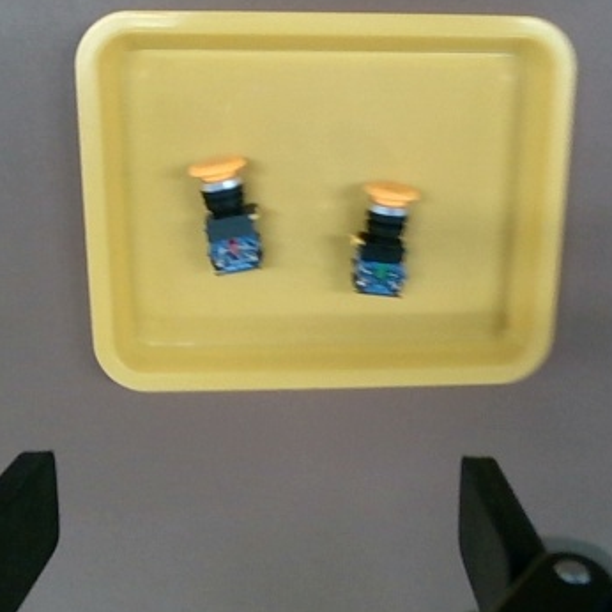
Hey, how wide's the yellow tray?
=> Roughly 0.33 m.
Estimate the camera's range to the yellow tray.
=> Roughly 0.49 m.
